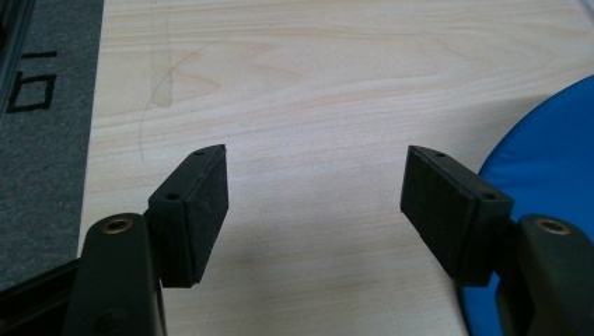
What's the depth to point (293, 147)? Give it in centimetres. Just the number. 14.3
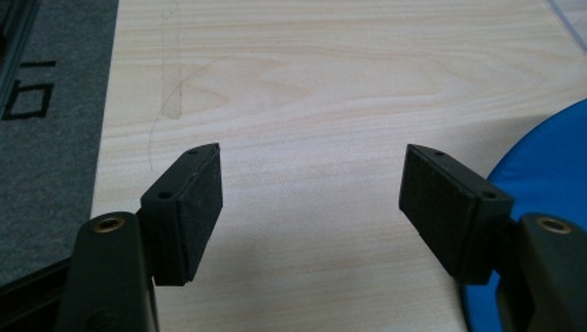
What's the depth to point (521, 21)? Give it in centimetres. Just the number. 19.6
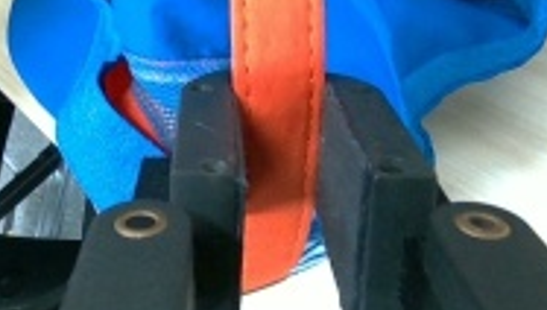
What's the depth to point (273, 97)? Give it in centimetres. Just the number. 10.2
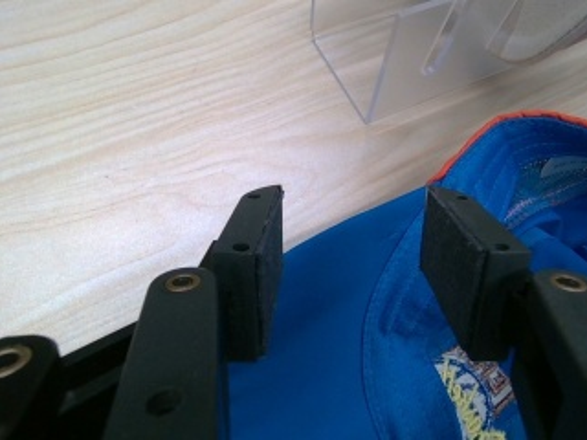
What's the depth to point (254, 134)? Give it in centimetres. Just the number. 20.0
